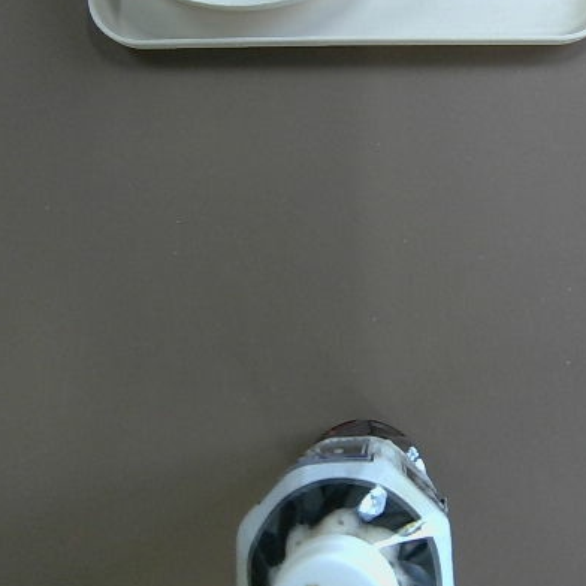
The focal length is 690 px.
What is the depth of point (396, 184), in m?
0.387
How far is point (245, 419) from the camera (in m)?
0.367
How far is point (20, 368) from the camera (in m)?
0.381
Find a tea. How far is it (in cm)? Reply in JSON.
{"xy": [340, 562], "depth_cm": 15.5}
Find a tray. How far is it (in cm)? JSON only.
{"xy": [359, 23], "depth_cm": 40.5}
